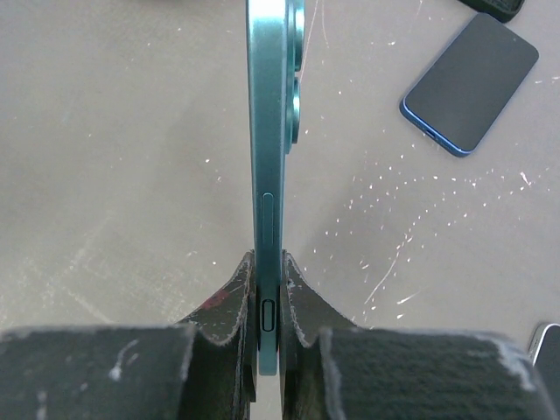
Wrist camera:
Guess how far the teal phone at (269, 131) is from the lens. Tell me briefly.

About 7.6 centimeters.

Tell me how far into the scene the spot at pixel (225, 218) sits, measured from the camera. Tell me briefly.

Approximately 23.3 centimeters.

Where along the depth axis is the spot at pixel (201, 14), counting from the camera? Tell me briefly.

Roughly 28.1 centimeters from the viewpoint.

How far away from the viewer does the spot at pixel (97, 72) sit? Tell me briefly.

Maybe 25.1 centimeters.

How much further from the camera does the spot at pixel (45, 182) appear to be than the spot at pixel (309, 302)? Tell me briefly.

Roughly 13.0 centimeters.

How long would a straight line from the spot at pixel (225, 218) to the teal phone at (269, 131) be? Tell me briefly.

Roughly 16.2 centimeters.

